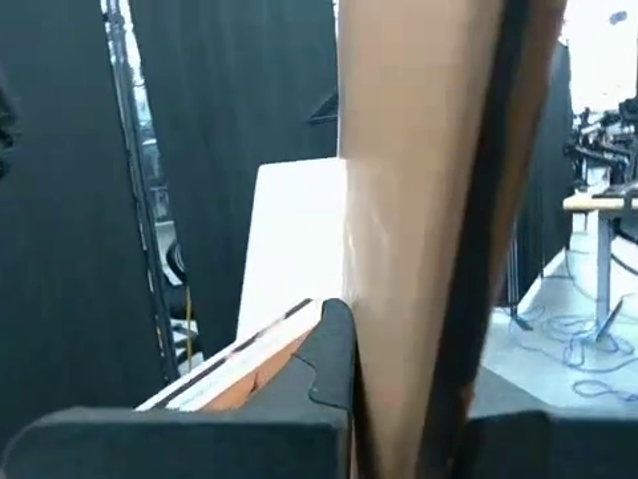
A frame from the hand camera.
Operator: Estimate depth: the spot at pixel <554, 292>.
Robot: The spot at pixel <554, 292> sits about 2837 millimeters away.
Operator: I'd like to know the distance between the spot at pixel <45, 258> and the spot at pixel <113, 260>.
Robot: It's about 156 millimeters.
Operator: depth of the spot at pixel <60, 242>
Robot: I'd say 1002 millimeters.
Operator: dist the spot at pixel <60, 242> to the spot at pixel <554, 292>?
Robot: About 2867 millimeters apart.
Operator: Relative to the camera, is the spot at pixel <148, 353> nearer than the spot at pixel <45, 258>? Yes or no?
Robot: No
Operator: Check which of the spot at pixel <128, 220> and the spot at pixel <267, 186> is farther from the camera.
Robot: It would be the spot at pixel <128, 220>.
